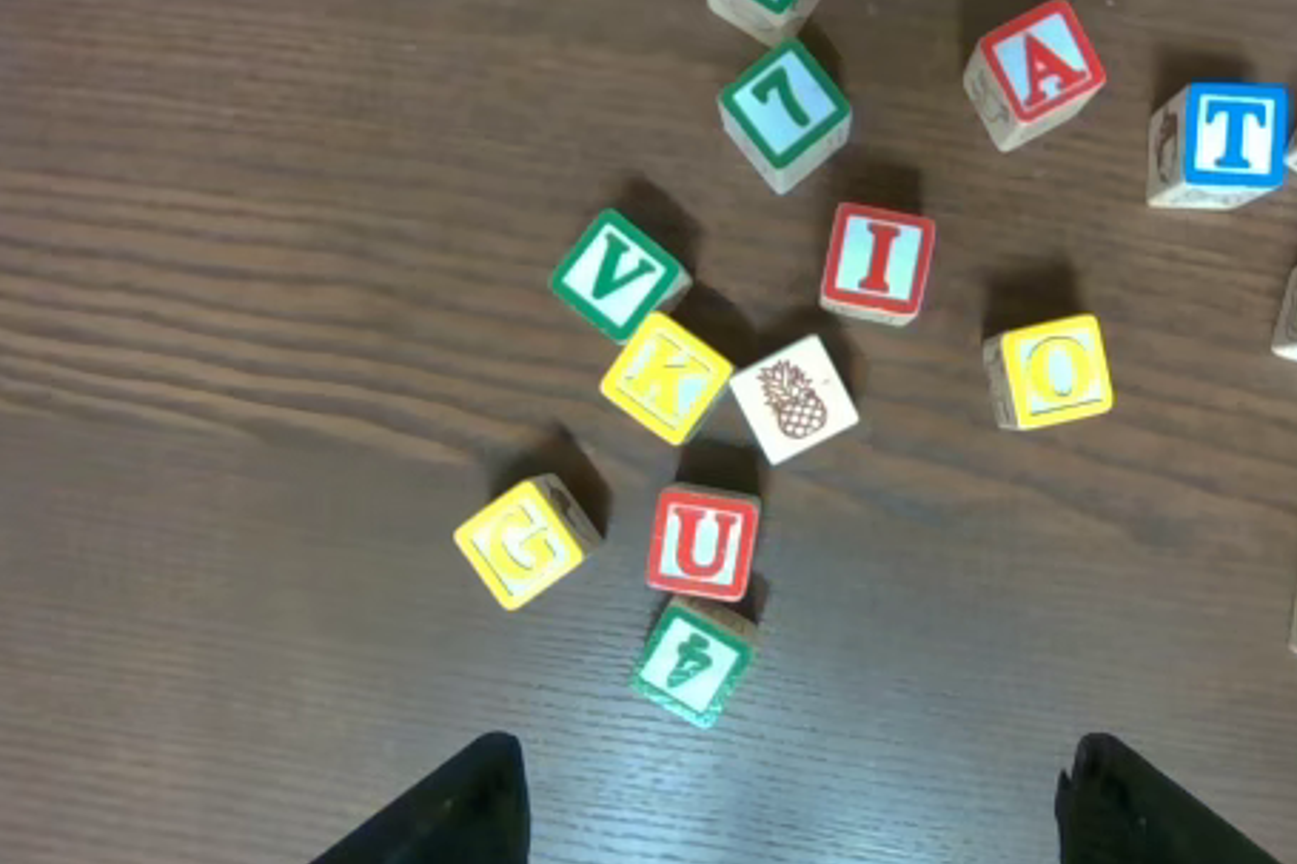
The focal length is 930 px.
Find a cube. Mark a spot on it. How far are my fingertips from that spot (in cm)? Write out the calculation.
Where the fingertips would meet: pixel (778, 788), depth ≈ 9.5 cm
Cube: pixel (1039, 67), depth ≈ 27.3 cm
Ahead = object depth − fingertip depth = 27.3 − 9.5 = 17.8 cm
Right of the fingertips ≈ 7.5 cm
Down from the fingertips ≈ -15.0 cm
Distance = √(ahead² + right² + down²) = √(17.8² + 7.5² + (-15.0)²) = 24.5 cm
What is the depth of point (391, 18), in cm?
30.4
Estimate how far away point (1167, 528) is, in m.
0.309
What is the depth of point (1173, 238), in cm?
30.4
